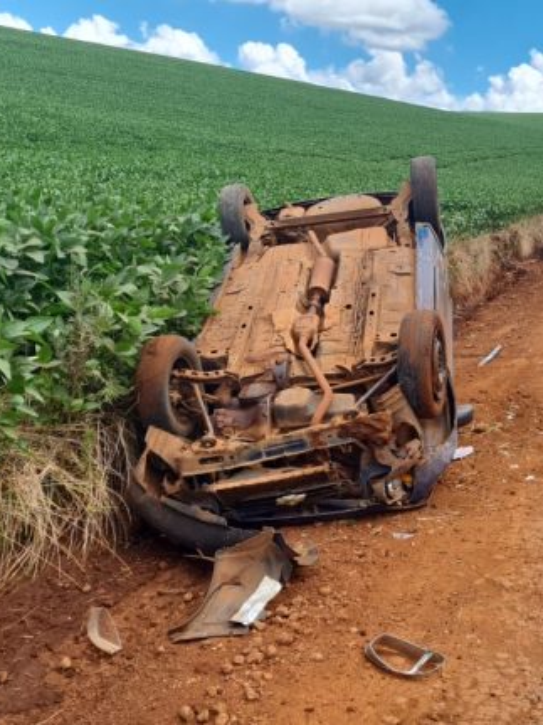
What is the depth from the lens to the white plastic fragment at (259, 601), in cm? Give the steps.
Edge pixels: (275, 578), (239, 625)
Physical size parallel to the image plane ~ 29.8 cm
Size in the image = sqrt((275 - 239)**2 + (625 - 578)**2) = 59 px
Focal length ~ 880 px
Depth = focal length * physical size / size in the image = 880 * 29.8 / 59 = 444.5 cm
